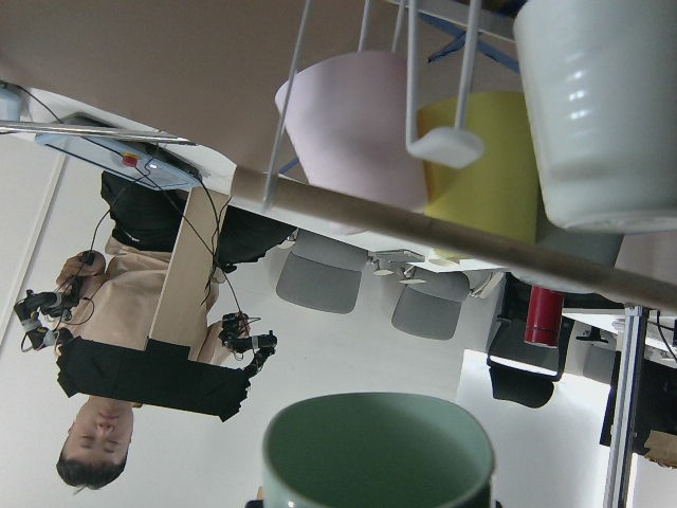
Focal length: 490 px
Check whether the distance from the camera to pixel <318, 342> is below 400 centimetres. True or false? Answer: True
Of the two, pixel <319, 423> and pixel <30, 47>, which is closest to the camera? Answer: Pixel <319, 423>
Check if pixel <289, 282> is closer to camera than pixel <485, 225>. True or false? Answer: False
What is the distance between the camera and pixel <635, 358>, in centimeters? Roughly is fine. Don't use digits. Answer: Ninety-eight centimetres
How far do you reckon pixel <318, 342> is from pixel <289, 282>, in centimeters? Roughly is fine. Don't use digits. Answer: Forty-four centimetres
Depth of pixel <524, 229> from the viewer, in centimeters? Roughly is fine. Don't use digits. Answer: Twenty-six centimetres
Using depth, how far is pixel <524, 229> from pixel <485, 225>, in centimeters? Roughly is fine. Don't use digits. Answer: Two centimetres
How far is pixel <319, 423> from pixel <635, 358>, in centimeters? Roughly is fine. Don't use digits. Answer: One hundred one centimetres
